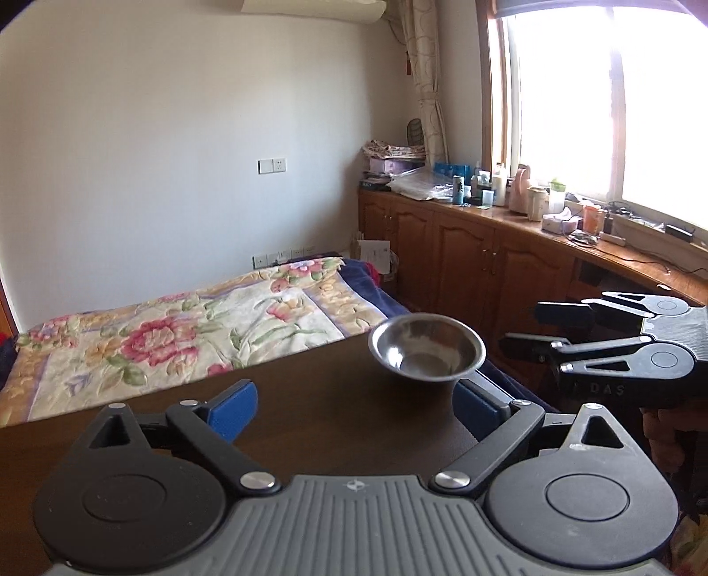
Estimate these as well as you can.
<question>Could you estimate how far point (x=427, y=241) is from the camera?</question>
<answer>I'd estimate 1.64 m.</answer>
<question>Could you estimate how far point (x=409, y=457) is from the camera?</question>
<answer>I'd estimate 0.27 m.</answer>
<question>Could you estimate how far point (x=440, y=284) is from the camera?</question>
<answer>I'd estimate 1.63 m.</answer>
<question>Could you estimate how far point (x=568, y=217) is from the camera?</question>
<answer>I'd estimate 1.06 m.</answer>
